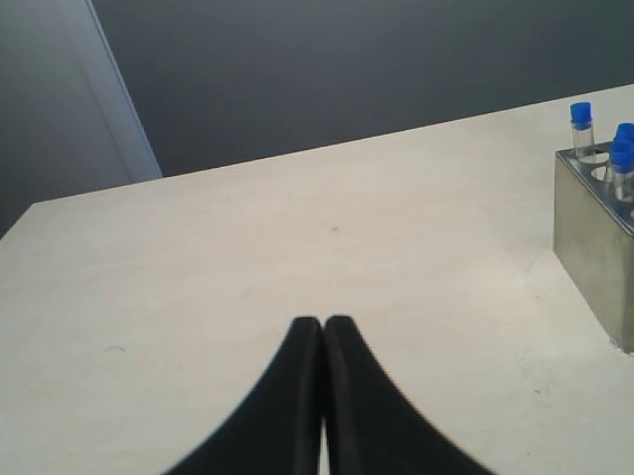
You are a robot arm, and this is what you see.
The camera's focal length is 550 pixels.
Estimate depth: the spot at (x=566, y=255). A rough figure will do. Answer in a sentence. It's 42 cm away.
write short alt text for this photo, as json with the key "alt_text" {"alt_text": "a mostly bare pale tabletop with a metal rack of blue-capped tubes at the right and dark gripper fingers at the bottom"}
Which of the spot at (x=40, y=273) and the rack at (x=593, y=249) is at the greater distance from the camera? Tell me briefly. The spot at (x=40, y=273), by depth.
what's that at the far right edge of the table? a metal rack holding blue-capped tubes
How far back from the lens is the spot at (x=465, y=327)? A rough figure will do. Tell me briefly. Approximately 39 cm.
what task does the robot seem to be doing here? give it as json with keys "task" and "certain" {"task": "possibly handling the blue-capped tubes in the rack, but the gripper isn't holding anything visible yet", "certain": false}
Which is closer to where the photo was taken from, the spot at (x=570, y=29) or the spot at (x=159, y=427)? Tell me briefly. The spot at (x=159, y=427), it seems.
